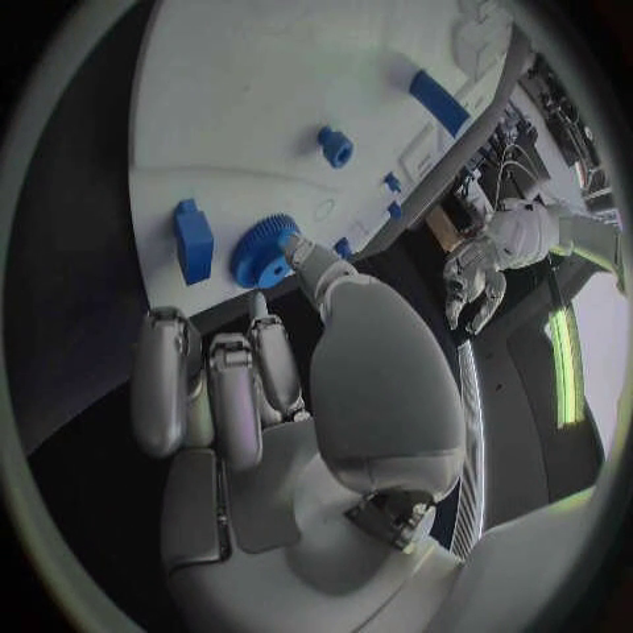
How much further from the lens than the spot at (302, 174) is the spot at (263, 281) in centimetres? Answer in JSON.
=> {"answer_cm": 3.0}
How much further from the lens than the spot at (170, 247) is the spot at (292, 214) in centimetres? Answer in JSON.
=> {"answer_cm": 5.6}
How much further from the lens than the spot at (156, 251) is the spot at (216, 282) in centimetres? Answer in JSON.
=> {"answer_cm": 6.2}
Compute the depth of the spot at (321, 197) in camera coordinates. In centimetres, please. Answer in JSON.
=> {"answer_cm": 13.7}
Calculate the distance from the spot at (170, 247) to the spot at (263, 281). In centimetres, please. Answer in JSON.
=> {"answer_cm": 7.0}
